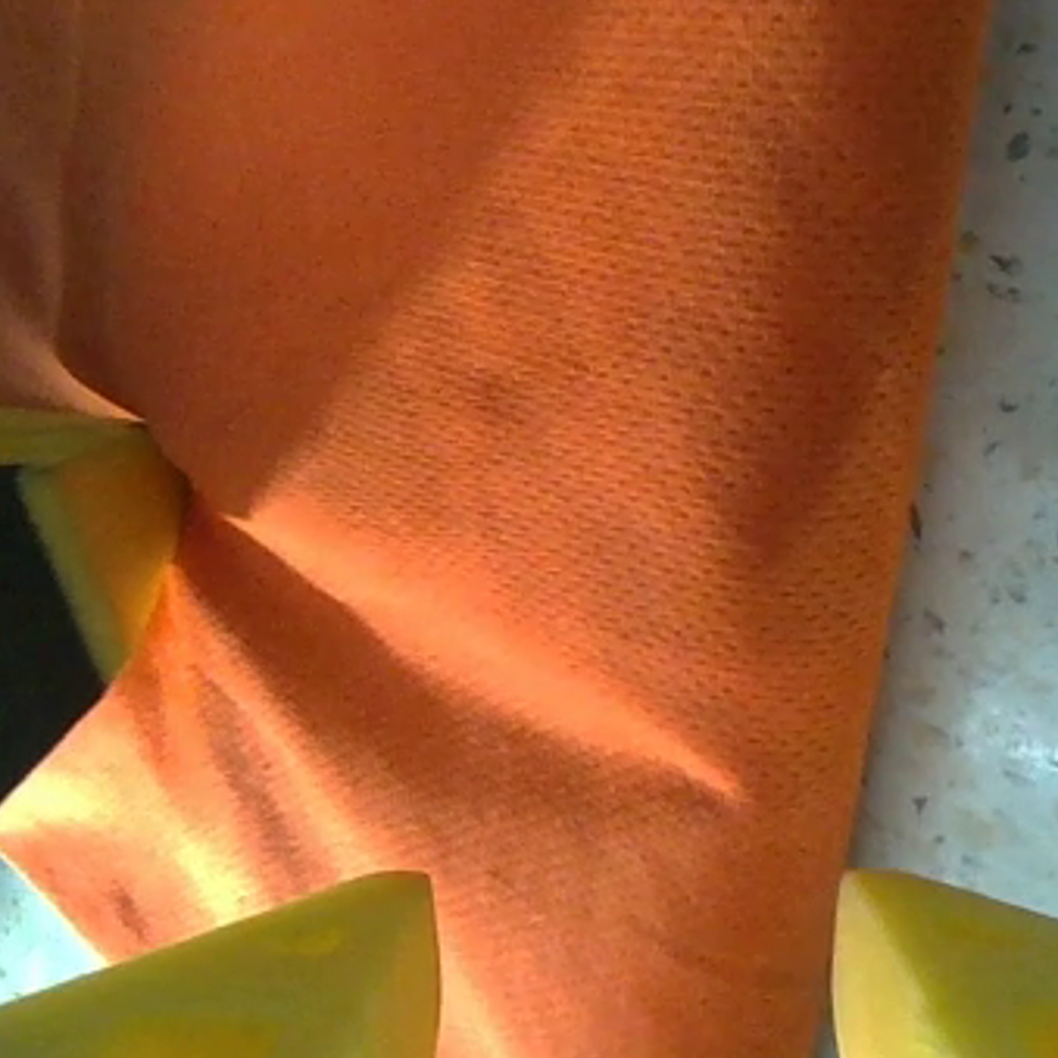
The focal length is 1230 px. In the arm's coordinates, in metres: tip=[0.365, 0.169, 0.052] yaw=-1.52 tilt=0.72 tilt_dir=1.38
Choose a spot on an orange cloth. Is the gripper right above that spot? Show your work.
Orange cloth: pixel (419, 110)
Where the gripper would land: (863, 756)
Error right in the image ~ -0.053 m
Error up in the image ~ 0.061 m
Image right, in the arm's axes = (cos(yaw), sin(yaw)) = (cos(-1.52), sin(-1.52)) = (0.051, -0.999)
Image up, in the arm's axes = (-sin(yaw), cos(yaw)) = (0.999, 0.051)
Move = error right * image right + error up * image up = -0.053 * (0.051, -0.999) + 0.061 * (0.999, 0.051) = (0.058, 0.056) m
Target = tip + move = (0.365, 0.169) + (0.058, 0.056) = (0.423, 0.225) m
Distance to move = sqrt(0.058**2 + 0.056**2) = 0.081 m
Lined up (within 0.02 m)? 0.081 >= 0.02, so no
